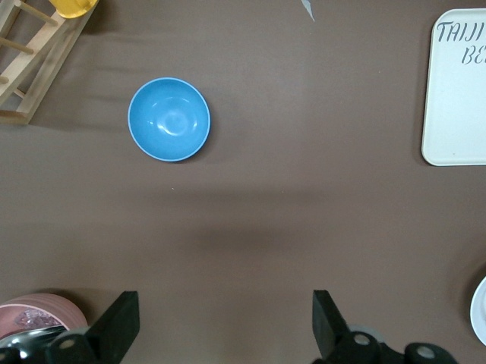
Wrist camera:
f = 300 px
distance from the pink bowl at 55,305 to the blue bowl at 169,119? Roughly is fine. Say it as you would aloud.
Forty centimetres.
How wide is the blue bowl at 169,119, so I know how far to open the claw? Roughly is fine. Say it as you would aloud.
Thirteen centimetres.
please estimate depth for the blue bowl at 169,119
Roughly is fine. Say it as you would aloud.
Fifty-two centimetres.
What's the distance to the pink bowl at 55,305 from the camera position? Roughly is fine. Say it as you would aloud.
Fifty-four centimetres.
